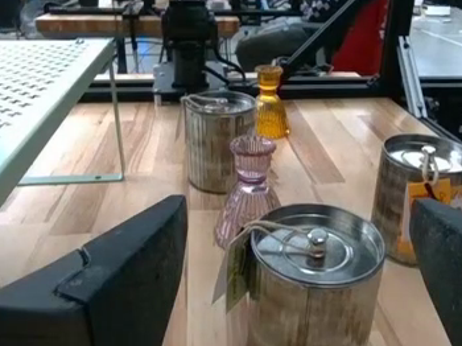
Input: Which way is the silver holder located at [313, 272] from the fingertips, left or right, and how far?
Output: right by 0.017 m
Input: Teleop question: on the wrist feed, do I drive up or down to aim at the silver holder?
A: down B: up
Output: A: down
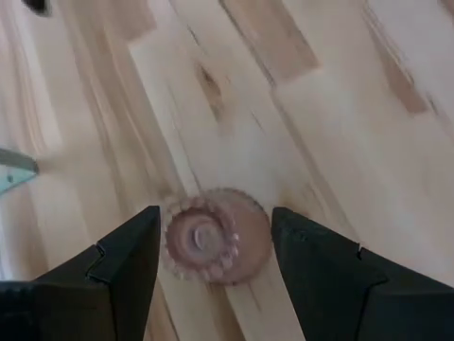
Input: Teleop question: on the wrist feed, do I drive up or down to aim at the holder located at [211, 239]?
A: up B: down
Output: B: down
